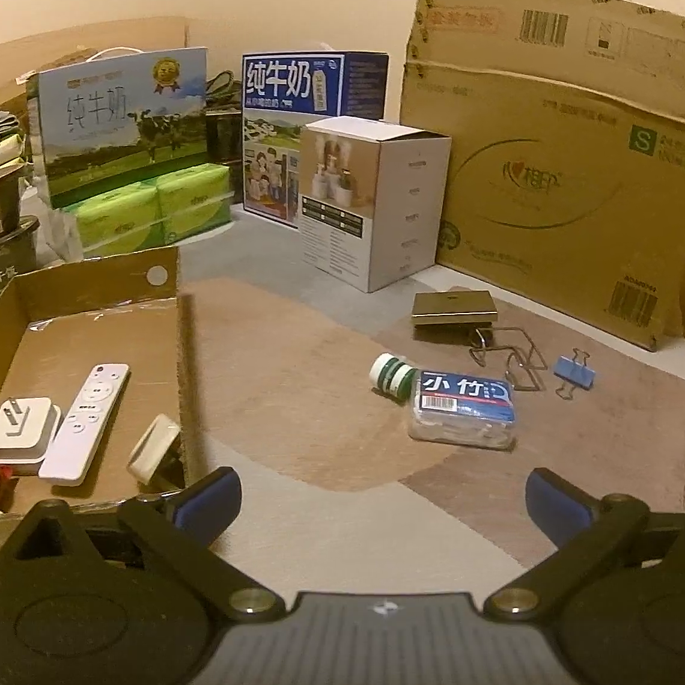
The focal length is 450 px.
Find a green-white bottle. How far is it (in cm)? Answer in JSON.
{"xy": [392, 374], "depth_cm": 37.2}
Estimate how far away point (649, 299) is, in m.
0.459
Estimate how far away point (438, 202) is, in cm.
54.6
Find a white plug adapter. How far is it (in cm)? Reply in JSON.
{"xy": [24, 433], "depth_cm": 26.0}
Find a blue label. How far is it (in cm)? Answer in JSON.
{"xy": [464, 410], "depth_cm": 33.7}
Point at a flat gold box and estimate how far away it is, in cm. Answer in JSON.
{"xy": [455, 308], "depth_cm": 45.5}
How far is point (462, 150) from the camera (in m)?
0.512
